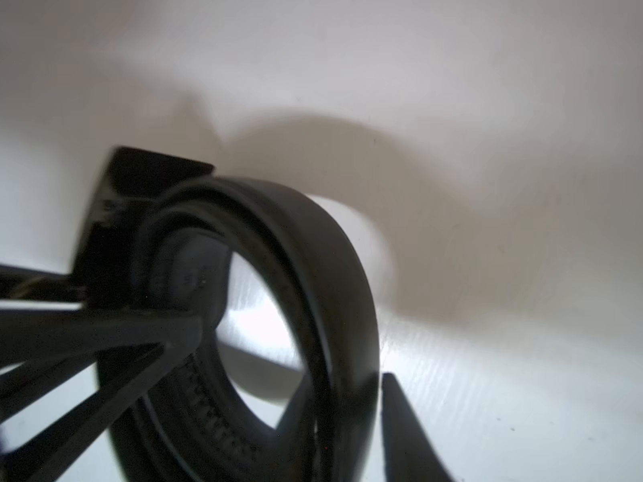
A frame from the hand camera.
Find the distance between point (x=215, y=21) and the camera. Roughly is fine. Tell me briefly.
13cm from the camera.

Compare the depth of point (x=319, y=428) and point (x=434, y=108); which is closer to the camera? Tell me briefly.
Point (x=319, y=428) is closer to the camera.

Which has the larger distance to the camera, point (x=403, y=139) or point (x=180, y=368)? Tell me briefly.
Point (x=180, y=368) lies farther out.

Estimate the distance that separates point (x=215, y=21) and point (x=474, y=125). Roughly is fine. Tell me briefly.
Roughly 13cm in a straight line.

